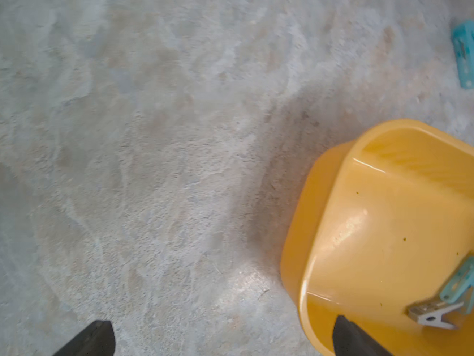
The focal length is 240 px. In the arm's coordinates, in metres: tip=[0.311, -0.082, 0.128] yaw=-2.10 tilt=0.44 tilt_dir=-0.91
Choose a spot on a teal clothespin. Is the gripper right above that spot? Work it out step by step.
Teal clothespin: pixel (469, 276)
Going straight down, the gripper lands at: (202, 245)
Error right in the image: about 0.261 m
Error up in the image: about -0.040 m
Image right, in the arm's axes = (cos(yaw), sin(yaw)) = (cos(-2.10), sin(-2.10)) = (-0.505, -0.863)
Image up, in the arm's axes = (-sin(yaw), cos(yaw)) = (0.863, -0.505)
Move = error right * image right + error up * image up = 0.261 * (-0.505, -0.863) + (-0.040) * (0.863, -0.505) = (-0.166, -0.205) m
New position = tip + move = (0.311, -0.082) + (-0.166, -0.205) = (0.145, -0.287) m
Distance to move = sqrt((-0.166)^2 + (-0.205)^2) = 0.264 m
Lined up (within 0.02 m)? 0.264 >= 0.02, so no
